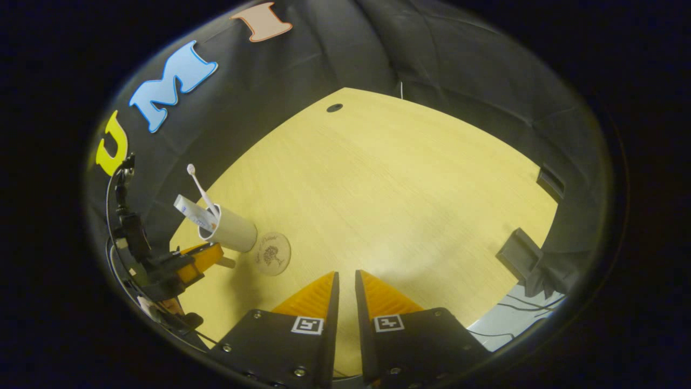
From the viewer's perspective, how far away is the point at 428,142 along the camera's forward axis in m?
0.30

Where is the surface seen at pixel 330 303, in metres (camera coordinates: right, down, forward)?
(-0.010, 0.077, 0.093)

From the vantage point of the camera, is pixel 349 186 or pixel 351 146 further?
pixel 351 146

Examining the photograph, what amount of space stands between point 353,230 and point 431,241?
11.8 centimetres

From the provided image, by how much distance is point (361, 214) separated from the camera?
274 millimetres

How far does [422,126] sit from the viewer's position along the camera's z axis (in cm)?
32.9

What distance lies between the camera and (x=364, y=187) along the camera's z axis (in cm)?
29.8

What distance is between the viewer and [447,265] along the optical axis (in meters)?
0.19

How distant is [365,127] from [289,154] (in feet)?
0.70

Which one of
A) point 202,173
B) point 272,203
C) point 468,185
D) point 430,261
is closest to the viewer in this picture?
point 430,261

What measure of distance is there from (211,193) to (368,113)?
63.8 cm

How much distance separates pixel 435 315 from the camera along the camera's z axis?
63 millimetres

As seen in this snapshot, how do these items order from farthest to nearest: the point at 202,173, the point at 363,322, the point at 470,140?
the point at 202,173 → the point at 470,140 → the point at 363,322

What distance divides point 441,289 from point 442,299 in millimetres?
16

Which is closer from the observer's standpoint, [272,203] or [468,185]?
[468,185]

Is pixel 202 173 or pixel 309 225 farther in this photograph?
pixel 202 173

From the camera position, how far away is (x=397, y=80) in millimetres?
573

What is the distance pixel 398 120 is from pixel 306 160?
246 millimetres

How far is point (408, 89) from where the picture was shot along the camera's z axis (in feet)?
1.75

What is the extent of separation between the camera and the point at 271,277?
26.2 cm

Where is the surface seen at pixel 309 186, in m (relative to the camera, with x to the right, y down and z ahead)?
(-0.076, -0.029, 0.345)

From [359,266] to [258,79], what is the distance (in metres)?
0.66

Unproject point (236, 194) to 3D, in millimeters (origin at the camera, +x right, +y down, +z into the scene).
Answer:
(-326, -15, 437)
